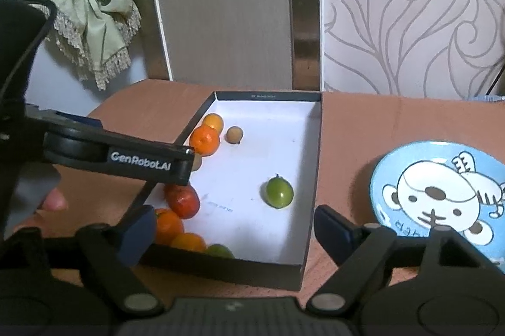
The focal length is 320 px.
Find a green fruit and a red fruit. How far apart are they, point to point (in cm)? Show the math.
Green fruit: at (279, 193), depth ~ 32.2 cm
Red fruit: at (181, 198), depth ~ 31.6 cm
Offset across the image ~ 9.9 cm
Depth offset = 32.2 - 31.6 = 0.6 cm
Straight-line distance = sqrt(offset across the image**2 + depth offset**2) = sqrt(9.9**2 + 0.6**2) = 9.9 cm
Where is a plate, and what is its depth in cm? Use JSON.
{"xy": [425, 185], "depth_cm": 32.2}
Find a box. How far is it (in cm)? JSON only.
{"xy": [267, 241], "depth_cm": 29.5}
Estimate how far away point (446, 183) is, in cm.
31.7
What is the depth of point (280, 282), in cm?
24.0
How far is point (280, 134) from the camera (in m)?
0.450
